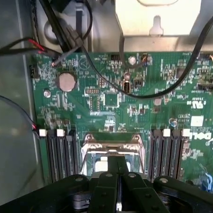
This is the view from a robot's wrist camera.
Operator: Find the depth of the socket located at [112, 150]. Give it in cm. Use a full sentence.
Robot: The camera's distance to the socket located at [112, 150] comes out to 21.7 centimetres.
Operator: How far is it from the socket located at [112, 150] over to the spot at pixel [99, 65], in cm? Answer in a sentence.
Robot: The 3D distance between the socket located at [112, 150] and the spot at pixel [99, 65] comes to 9.9 centimetres.
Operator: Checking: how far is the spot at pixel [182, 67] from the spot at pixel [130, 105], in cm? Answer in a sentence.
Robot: The distance separating the spot at pixel [182, 67] and the spot at pixel [130, 105] is roughly 6.7 centimetres.
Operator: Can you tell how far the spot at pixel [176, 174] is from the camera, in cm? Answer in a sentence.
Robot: The spot at pixel [176, 174] has a depth from the camera of 22.6 centimetres.
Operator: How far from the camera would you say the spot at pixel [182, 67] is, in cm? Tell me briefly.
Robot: The depth of the spot at pixel [182, 67] is 19.4 centimetres.
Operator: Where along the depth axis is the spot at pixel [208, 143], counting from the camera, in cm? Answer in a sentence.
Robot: The estimated depth of the spot at pixel [208, 143] from the camera is 21.6 centimetres.
